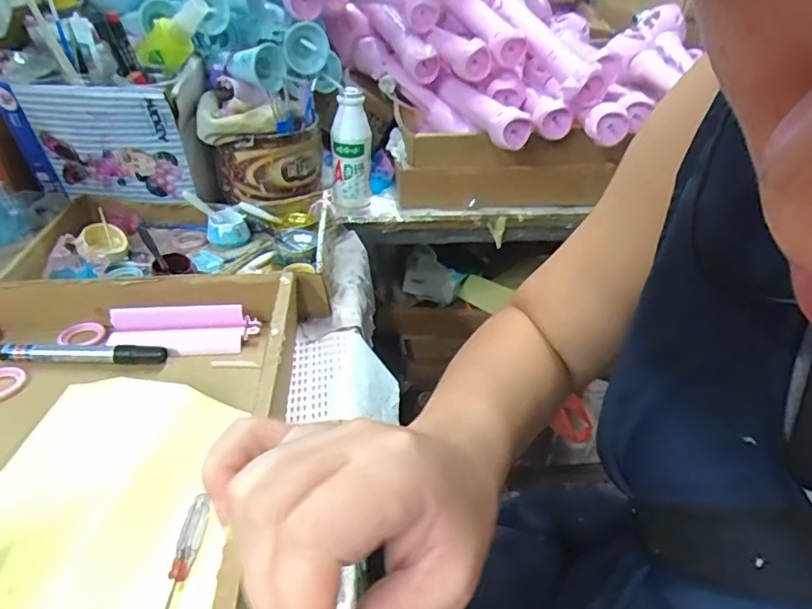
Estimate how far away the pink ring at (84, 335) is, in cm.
47.3
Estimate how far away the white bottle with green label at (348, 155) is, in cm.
68.2
